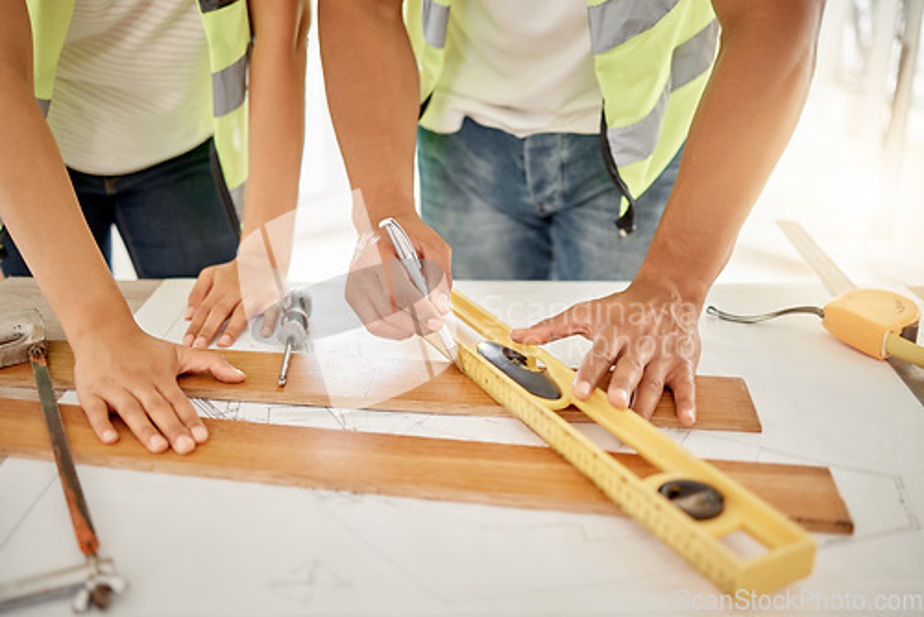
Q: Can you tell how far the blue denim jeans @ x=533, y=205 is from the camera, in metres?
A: 1.53
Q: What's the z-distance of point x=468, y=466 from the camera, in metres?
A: 1.03
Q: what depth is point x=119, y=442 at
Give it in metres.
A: 1.07
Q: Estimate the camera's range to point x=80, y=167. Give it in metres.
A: 1.50
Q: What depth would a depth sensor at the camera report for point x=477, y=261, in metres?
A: 1.61
